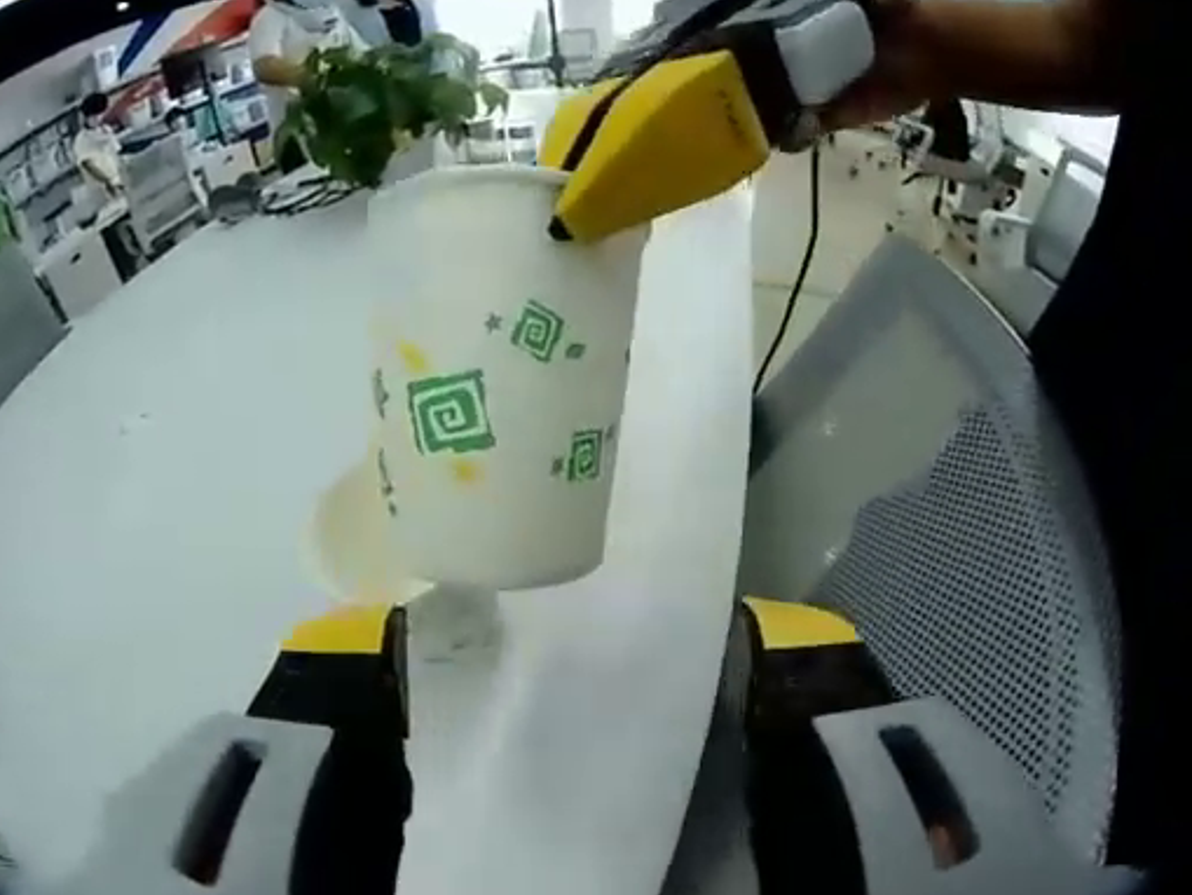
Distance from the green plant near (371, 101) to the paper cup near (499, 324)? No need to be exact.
28 inches
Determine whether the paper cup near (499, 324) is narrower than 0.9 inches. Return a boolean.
False
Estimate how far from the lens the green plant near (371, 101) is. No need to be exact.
24 inches
